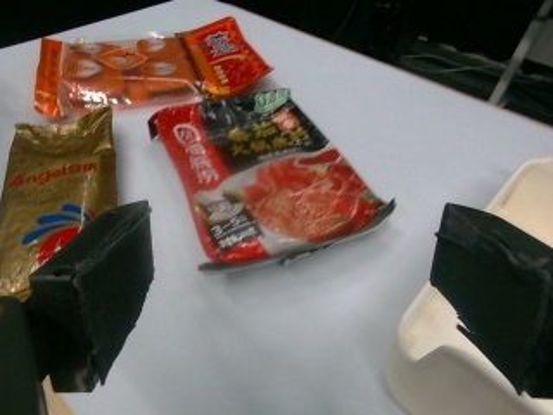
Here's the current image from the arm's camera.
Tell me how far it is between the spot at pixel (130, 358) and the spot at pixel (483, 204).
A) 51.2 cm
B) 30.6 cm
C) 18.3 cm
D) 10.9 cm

B) 30.6 cm

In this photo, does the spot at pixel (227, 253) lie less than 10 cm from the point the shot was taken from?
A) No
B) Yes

A) No

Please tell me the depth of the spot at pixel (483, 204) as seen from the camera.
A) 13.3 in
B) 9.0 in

A) 13.3 in

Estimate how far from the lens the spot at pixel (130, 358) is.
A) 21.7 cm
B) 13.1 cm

A) 21.7 cm

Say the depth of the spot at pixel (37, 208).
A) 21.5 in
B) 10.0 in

B) 10.0 in

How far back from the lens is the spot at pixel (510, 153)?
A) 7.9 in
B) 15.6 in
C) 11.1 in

B) 15.6 in

